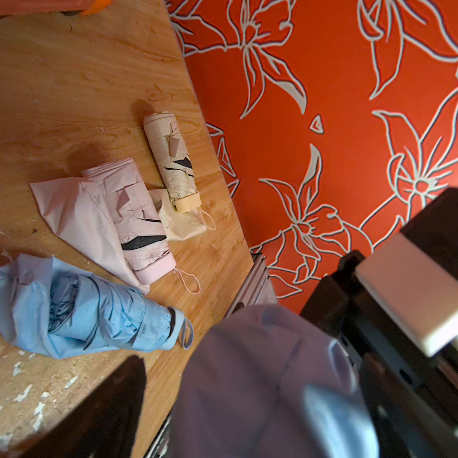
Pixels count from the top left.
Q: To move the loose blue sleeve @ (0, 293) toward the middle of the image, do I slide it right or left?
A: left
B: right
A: B
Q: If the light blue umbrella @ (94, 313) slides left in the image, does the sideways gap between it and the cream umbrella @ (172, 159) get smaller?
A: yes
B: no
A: B
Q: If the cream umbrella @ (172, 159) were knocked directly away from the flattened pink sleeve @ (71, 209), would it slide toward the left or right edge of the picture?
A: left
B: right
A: B
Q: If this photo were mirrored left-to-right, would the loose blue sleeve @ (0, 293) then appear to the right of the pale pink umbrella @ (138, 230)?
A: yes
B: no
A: A
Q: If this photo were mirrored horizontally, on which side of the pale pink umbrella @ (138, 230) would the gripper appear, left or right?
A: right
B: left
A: B
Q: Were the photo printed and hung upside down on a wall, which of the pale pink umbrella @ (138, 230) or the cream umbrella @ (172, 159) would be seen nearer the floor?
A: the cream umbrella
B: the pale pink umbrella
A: A
